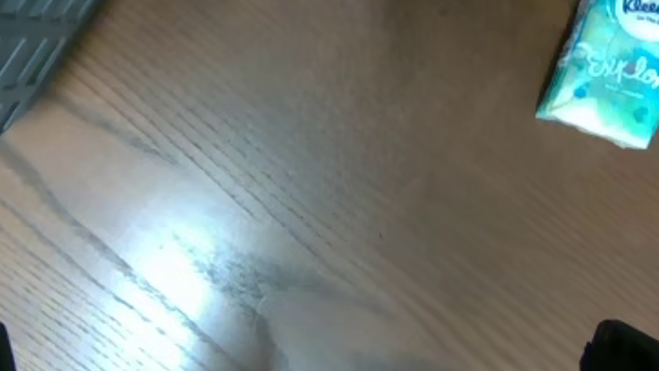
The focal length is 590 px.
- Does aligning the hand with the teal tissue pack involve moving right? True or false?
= True
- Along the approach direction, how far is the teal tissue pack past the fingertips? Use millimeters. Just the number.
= 207
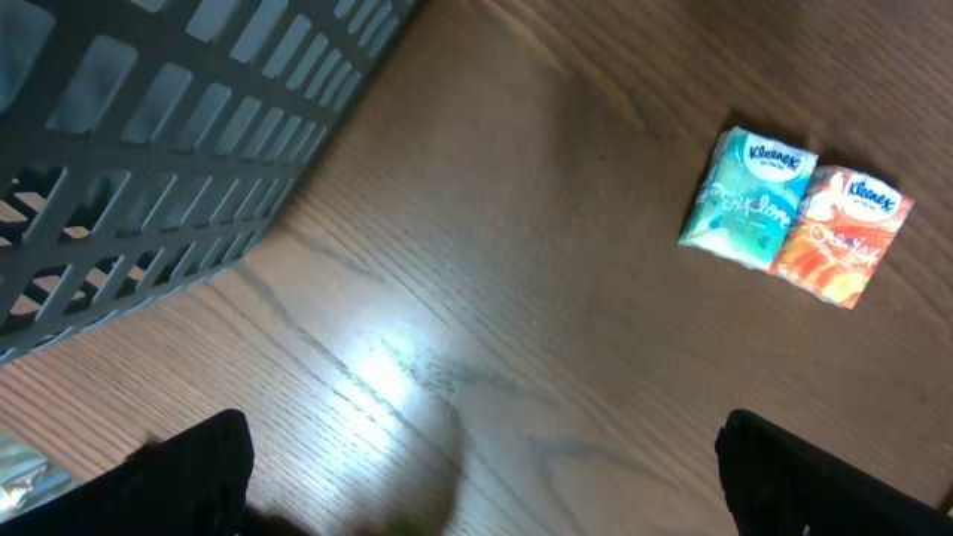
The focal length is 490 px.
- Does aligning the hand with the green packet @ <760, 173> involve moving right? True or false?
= True
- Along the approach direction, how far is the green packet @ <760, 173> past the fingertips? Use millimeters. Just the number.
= 207
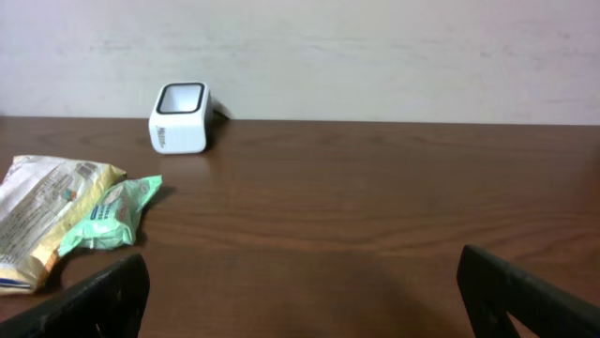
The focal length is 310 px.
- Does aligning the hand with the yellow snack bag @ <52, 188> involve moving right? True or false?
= False
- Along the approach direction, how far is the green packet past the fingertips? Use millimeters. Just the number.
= 177
